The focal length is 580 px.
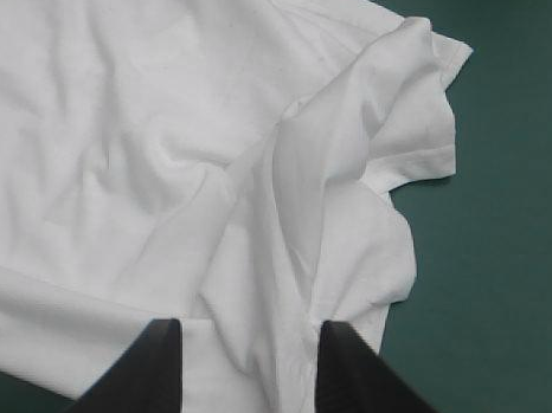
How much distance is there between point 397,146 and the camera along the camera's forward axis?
0.36m

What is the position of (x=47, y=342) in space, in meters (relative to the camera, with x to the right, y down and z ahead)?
(-0.131, 0.079, 0.332)

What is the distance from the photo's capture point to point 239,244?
339 mm

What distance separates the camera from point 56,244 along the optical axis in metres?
0.35

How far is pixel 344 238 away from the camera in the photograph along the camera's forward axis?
1.103 ft

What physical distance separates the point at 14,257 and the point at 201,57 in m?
0.18

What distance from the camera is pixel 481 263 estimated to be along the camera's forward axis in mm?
346

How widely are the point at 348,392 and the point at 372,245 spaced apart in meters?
0.25

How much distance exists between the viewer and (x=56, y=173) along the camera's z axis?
0.37m

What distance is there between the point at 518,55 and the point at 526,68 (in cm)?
1.1

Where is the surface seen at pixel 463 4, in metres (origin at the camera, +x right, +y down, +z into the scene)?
(0.126, -0.137, 0.407)

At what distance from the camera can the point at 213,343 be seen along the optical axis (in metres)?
0.33

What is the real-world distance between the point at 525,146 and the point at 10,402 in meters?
0.34

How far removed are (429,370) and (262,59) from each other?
0.22m

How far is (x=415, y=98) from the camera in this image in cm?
35.3

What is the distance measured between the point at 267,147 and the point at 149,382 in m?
0.27

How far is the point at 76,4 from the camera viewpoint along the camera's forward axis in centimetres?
41.7

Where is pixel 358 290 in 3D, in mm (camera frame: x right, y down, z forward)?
(46, 47, 332)
